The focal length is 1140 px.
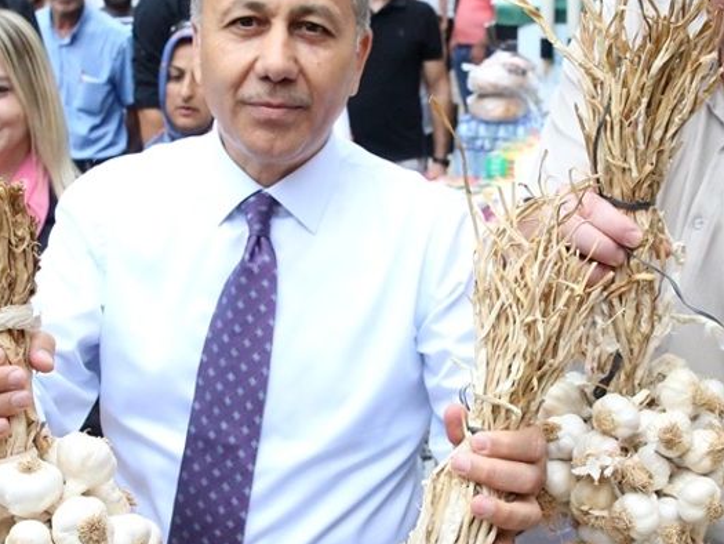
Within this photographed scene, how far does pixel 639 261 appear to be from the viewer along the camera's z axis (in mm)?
1416

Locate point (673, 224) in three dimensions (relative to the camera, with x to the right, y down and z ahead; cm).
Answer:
(49, -8, 178)

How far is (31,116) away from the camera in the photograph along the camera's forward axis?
2.91 metres

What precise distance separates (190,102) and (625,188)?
2.78 meters

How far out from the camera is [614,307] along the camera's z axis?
1446 millimetres

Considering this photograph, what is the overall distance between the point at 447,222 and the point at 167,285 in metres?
0.45

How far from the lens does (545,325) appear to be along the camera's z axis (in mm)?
1318

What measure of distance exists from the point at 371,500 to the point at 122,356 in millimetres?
445

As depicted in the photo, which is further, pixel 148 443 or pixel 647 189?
pixel 148 443

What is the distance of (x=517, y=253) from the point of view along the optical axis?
4.53 ft

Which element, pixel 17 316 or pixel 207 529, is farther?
pixel 207 529

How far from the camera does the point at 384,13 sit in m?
5.95

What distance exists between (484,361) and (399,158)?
4.62 metres

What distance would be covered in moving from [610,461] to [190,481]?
27.4 inches

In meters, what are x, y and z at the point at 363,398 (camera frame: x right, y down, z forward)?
(0.00, 0.19, 1.75)

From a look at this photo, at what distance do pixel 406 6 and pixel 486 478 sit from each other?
199 inches

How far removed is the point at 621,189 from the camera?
144cm

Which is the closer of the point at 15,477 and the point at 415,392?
the point at 15,477

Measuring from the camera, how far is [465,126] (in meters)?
7.23

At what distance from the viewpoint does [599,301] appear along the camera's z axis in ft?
4.65

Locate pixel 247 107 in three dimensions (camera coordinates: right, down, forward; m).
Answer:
(-0.16, -0.23, 1.67)
